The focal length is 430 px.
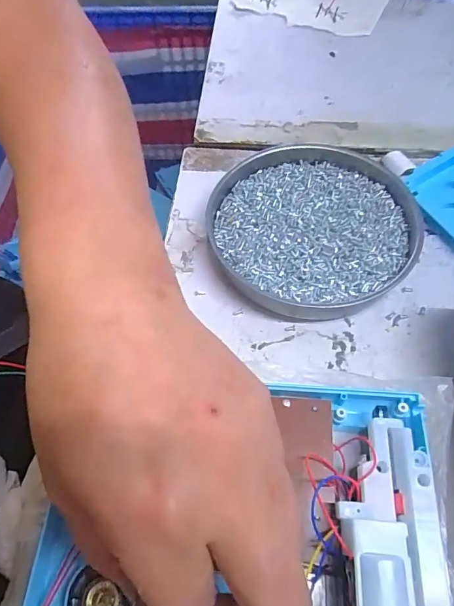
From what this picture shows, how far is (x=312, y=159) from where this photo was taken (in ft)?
1.07

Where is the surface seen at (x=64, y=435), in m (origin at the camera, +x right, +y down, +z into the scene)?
(-0.049, 0.040, 0.130)

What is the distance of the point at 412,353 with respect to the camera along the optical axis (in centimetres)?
26.5

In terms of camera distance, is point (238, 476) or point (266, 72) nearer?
point (238, 476)

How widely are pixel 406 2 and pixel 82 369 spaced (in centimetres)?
51.9

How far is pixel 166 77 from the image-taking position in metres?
1.06

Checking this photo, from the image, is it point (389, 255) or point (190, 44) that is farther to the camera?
point (190, 44)

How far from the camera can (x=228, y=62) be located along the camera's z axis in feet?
1.35

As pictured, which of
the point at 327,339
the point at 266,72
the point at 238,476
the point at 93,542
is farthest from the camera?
the point at 266,72

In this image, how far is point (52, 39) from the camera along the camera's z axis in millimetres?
224

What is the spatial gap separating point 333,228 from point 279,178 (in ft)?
0.18

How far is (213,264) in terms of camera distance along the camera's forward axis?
29.9cm

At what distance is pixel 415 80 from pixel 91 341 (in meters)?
0.39

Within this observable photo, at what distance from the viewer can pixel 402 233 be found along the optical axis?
0.958 feet

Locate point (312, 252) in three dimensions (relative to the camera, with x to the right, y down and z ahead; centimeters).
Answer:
(5.8, -3.4, 29.5)

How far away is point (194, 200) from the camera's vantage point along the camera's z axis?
0.33m

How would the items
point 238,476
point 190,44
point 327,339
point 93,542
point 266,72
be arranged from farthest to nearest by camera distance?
point 190,44
point 266,72
point 327,339
point 93,542
point 238,476

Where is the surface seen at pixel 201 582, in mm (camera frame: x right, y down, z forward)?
(-8, 84, 130)

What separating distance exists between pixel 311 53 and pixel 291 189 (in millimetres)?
179

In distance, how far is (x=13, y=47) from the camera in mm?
218

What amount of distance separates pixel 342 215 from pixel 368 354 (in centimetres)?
10.3

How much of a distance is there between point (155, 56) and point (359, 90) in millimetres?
805

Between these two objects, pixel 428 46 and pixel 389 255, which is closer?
pixel 389 255
